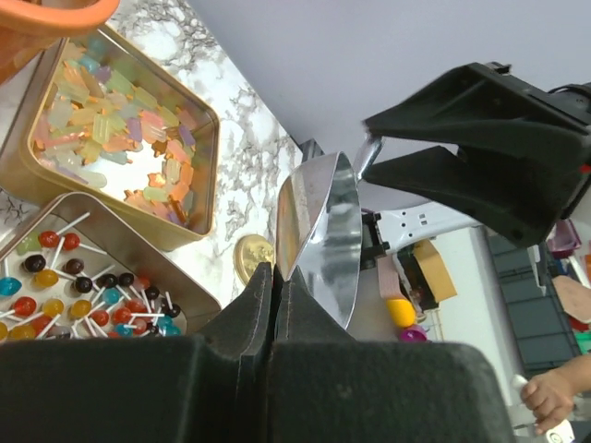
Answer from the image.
1. pixel <83, 284> or pixel <449, 128> nearer to camera
[A] pixel <83, 284>
[B] pixel <449, 128>
B
2. closer one? pixel <464, 149> / pixel <444, 359>
[A] pixel <444, 359>
[B] pixel <464, 149>
A
3. Could you work out the distance between pixel <78, 396> and pixel <555, 125>?
[A] 14 cm
[B] 23 cm
B
4. How far is pixel <459, 54> from me, looking through this camera?
[A] 64 cm
[B] 109 cm
[C] 314 cm
[D] 185 cm
A
